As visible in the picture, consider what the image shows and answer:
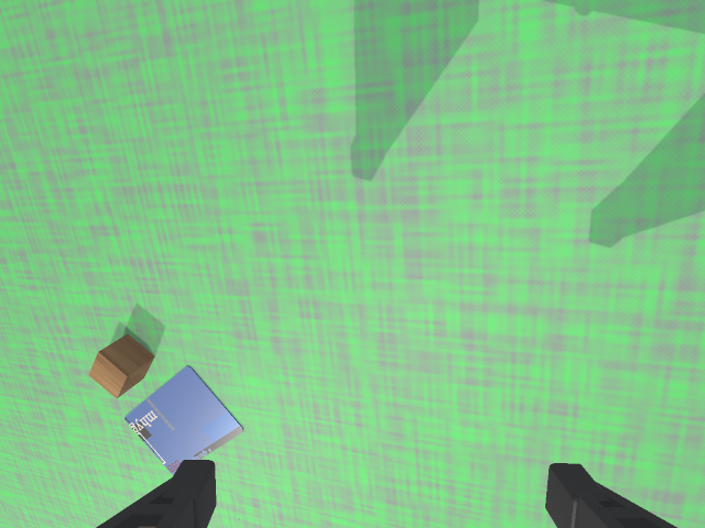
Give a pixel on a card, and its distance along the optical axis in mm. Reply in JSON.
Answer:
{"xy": [183, 420], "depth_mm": 308}

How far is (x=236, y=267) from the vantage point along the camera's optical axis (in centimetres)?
25.1

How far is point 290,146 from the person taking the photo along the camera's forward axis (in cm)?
21.7

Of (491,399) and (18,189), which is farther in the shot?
(18,189)

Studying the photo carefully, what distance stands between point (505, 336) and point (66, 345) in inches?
11.41

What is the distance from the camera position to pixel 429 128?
7.59 inches

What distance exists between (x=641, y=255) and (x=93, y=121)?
269 mm

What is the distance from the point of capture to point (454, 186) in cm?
19.7

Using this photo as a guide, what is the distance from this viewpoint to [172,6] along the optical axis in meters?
0.213

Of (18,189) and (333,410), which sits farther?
(18,189)

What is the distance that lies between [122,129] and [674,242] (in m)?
0.258

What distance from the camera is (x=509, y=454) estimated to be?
23.2 cm

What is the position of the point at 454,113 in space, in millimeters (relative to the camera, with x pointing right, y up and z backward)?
(41, 60, -187)

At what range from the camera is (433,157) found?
196 mm

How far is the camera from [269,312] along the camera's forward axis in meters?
0.254

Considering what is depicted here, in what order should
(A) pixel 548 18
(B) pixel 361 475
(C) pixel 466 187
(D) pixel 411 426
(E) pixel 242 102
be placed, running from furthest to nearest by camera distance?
1. (B) pixel 361 475
2. (D) pixel 411 426
3. (E) pixel 242 102
4. (C) pixel 466 187
5. (A) pixel 548 18

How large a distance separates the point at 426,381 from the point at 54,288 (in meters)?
0.247

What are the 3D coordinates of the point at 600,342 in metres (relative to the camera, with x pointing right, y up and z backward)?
(0.105, -0.033, -0.198)

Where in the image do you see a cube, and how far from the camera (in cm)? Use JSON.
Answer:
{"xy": [121, 365], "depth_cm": 28.0}
